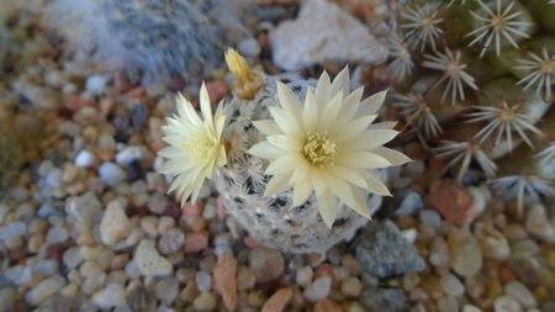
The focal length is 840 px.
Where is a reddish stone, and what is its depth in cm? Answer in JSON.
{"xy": [453, 202], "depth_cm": 15.1}
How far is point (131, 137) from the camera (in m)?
0.166
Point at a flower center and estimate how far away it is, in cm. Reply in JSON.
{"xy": [320, 148], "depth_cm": 11.4}
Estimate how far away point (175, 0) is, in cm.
15.8
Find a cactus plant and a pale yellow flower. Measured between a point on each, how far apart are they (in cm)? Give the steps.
Cactus plant: pixel (286, 158), depth ≈ 11.1 cm
Pale yellow flower: pixel (327, 146), depth ≈ 11.4 cm
Offset across the image ≈ 0.6 cm
Depth offset = 11.4 - 11.1 = 0.3 cm
Straight-line distance = √(offset across the image² + depth offset²) = √(0.6² + 0.3²) = 0.7 cm
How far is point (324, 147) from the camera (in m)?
0.114
